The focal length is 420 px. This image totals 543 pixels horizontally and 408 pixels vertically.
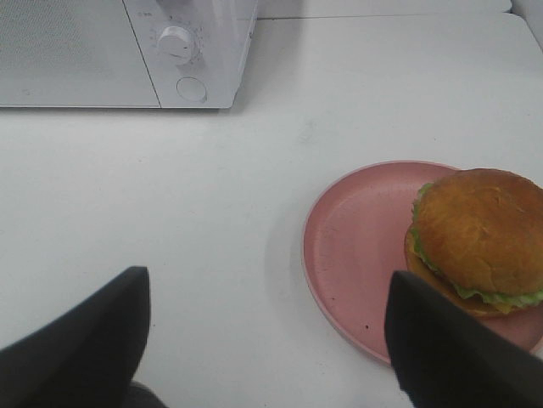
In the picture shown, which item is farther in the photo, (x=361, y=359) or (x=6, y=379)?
(x=361, y=359)

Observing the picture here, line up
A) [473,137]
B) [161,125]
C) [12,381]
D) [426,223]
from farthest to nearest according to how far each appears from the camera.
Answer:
[161,125] → [473,137] → [426,223] → [12,381]

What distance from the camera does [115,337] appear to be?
0.329ft

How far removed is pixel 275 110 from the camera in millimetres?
525

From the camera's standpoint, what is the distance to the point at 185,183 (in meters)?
0.47

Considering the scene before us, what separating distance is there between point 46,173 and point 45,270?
0.457 feet

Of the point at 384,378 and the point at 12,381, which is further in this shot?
the point at 384,378

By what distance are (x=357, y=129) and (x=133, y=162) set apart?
10.44 inches

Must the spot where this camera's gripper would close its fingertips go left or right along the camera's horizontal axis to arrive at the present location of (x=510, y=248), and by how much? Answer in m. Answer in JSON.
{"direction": "right", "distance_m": 0.143}

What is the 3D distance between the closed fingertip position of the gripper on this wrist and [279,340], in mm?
246

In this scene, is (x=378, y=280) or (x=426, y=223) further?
(x=378, y=280)

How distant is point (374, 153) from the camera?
1.501ft

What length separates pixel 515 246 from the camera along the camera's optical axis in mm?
264

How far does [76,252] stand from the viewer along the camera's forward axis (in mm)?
438

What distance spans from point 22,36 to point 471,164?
1.606ft

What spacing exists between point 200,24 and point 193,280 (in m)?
0.26

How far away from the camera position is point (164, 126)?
1.770 ft

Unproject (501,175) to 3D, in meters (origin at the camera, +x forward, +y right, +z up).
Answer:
(0.303, 0.163, 0.009)

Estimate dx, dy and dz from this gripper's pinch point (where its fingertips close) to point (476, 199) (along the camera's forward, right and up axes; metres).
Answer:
(0.171, 0.133, 0.032)

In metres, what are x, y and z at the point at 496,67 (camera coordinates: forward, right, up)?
(0.519, 0.273, 0.146)

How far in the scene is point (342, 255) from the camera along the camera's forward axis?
38.6 centimetres

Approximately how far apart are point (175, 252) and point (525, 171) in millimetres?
349

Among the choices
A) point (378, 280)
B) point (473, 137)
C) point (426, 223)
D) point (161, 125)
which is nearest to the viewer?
point (426, 223)

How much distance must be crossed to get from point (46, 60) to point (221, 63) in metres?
0.20

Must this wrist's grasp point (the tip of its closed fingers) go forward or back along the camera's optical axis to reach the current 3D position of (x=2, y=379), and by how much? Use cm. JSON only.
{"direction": "back", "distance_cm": 4.5}

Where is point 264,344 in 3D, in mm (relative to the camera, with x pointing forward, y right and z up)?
(347, -6, -127)

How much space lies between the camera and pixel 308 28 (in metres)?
0.63
